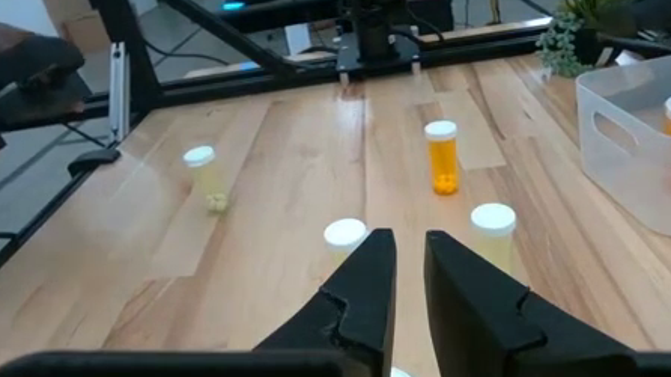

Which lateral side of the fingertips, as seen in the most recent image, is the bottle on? Right
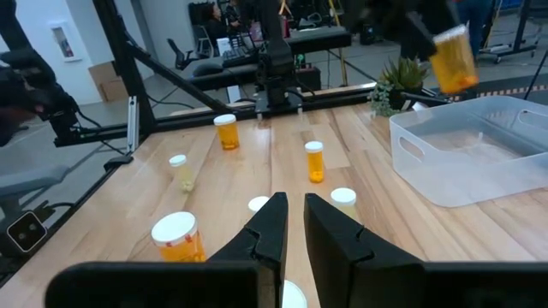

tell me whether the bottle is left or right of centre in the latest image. Left
